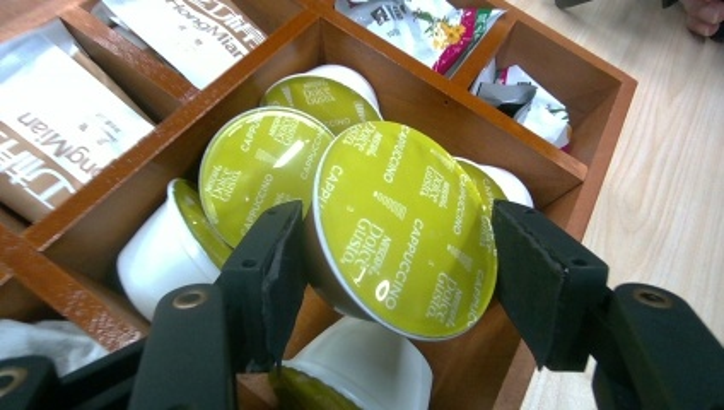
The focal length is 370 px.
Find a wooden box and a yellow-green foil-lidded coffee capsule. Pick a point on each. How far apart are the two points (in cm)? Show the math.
Wooden box: at (58, 251), depth ≈ 9.8 cm
Yellow-green foil-lidded coffee capsule: at (265, 149), depth ≈ 12.6 cm
Difference in the image plane ≈ 5.7 cm
Depth difference = 12.6 - 9.8 = 2.8 cm
Straight-line distance = √(difference in the image plane² + depth difference²) = √(5.7² + 2.8²) = 6.4 cm
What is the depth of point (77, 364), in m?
0.094
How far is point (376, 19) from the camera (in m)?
0.161
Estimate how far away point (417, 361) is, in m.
0.112
